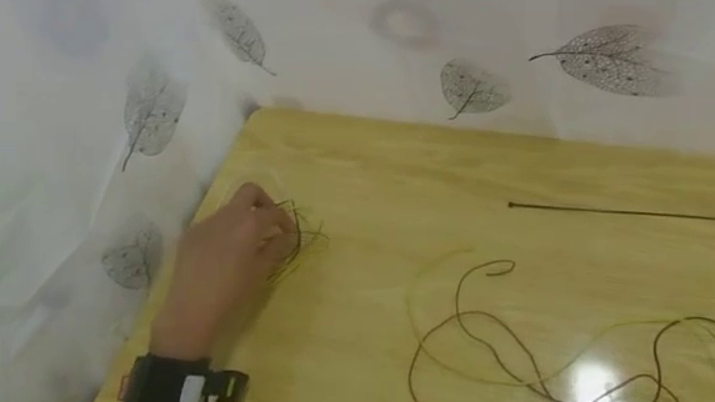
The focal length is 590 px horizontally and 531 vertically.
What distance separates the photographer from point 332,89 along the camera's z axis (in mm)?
687

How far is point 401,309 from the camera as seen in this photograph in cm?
59.3

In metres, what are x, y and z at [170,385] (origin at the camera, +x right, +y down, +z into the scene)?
(-0.136, 0.149, 0.480)

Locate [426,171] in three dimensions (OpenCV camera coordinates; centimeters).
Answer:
(7.8, -3.7, 66.3)

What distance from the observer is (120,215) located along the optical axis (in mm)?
566

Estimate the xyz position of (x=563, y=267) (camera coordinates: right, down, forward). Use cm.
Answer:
(20.2, 7.2, 57.8)

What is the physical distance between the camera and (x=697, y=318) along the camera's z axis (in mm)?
526

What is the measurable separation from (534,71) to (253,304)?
14.51 inches

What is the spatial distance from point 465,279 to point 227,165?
324mm

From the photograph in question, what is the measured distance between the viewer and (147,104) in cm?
60.5

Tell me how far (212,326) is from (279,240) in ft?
0.406

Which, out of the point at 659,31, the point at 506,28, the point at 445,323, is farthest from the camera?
the point at 445,323

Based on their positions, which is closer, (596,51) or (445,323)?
(596,51)

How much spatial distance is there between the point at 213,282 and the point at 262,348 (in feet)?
0.396

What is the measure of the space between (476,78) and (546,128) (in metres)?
0.110

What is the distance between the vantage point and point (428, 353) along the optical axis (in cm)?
56.7

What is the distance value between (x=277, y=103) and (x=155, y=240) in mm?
251

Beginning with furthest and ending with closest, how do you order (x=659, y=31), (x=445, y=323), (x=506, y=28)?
(x=445, y=323), (x=506, y=28), (x=659, y=31)

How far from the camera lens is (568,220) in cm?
60.2

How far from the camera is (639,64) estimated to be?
51.6cm

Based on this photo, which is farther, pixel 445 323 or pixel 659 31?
pixel 445 323

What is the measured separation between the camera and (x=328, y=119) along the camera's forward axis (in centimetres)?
72.4

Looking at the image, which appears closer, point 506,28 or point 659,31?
point 659,31
